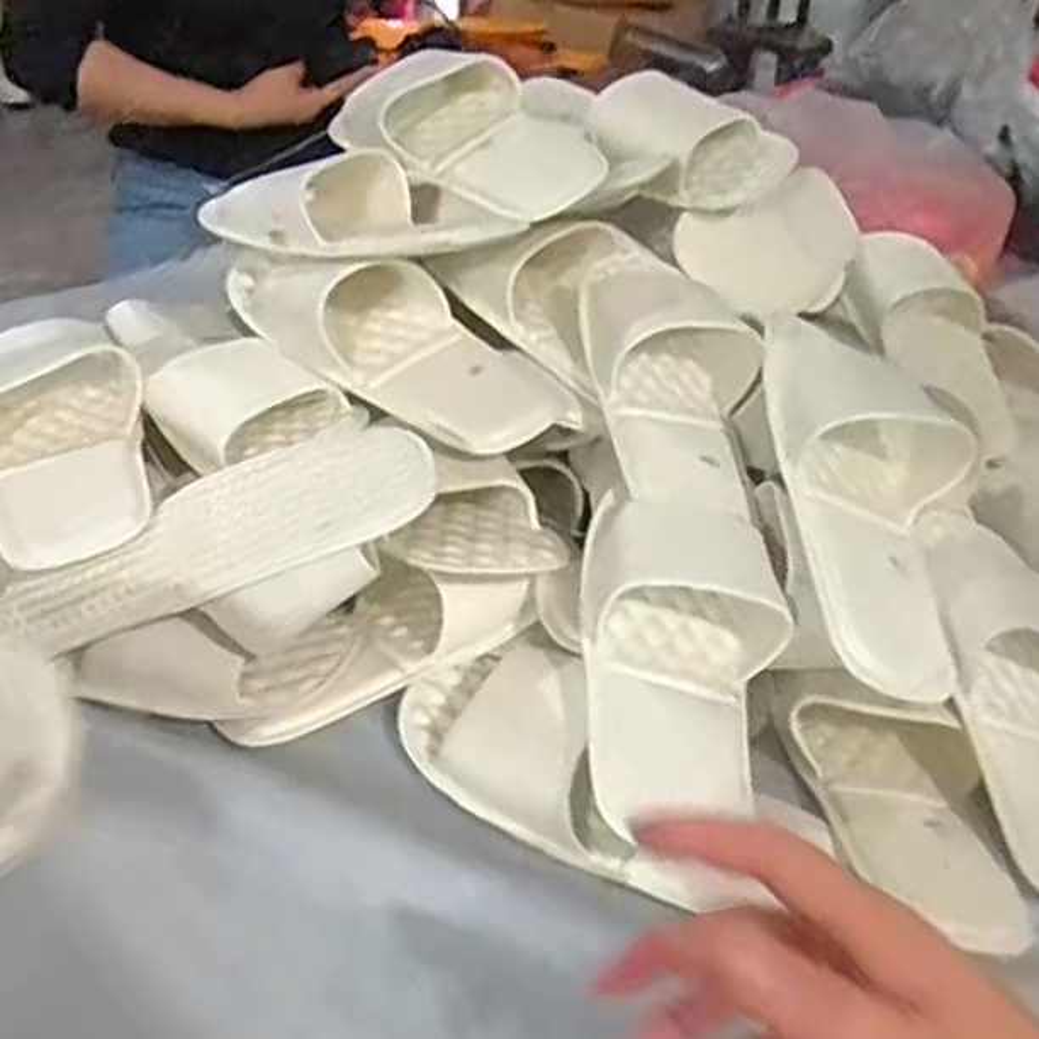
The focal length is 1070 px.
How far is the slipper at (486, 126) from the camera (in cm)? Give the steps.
Edge pixels: (365, 82), (596, 189)
True size across the view: about 16.9 cm
Size in the image = sqrt((596 - 365)^2 + (189 - 82)^2) = 255 px
Distance = focal length * true size / size in the image = 1070 * 16.9 / 255 = 70.9 cm
